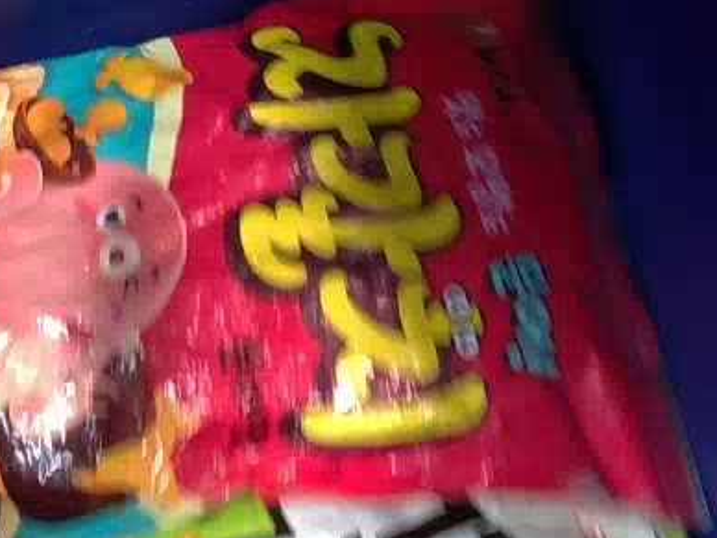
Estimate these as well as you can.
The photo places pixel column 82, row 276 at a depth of 18cm.
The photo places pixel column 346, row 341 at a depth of 18cm.
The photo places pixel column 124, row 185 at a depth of 19cm.
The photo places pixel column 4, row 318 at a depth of 17cm.
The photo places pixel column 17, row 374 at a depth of 17cm.
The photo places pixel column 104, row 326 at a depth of 17cm.
